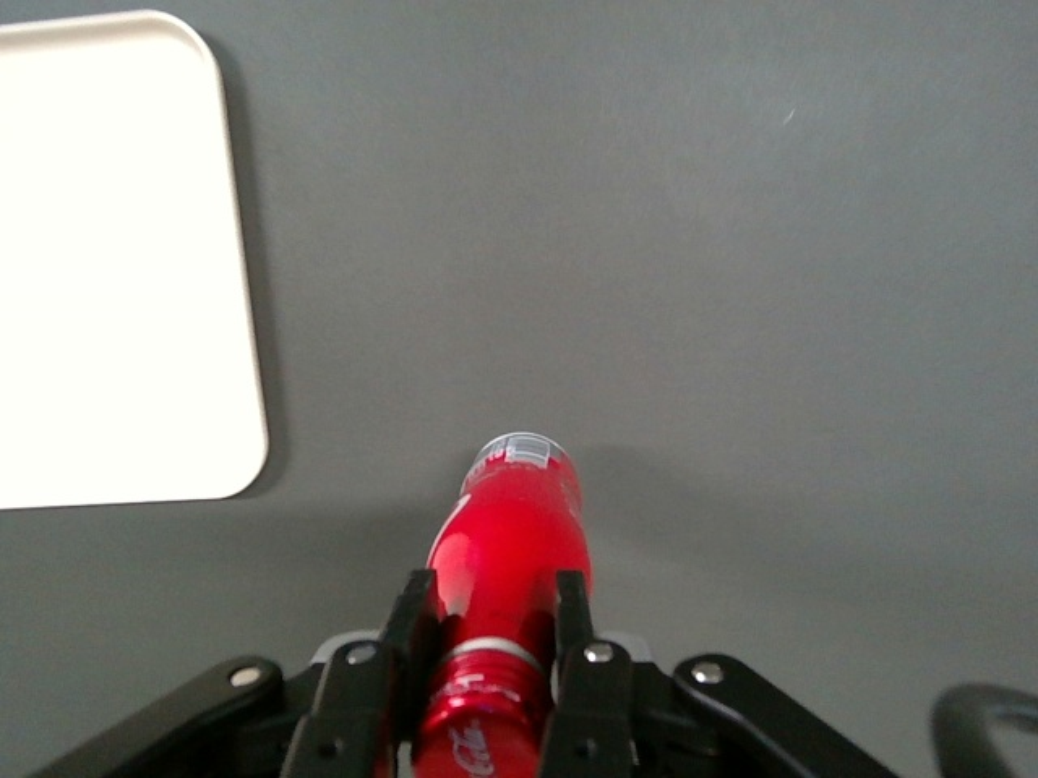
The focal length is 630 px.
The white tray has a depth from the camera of 36.7 cm.
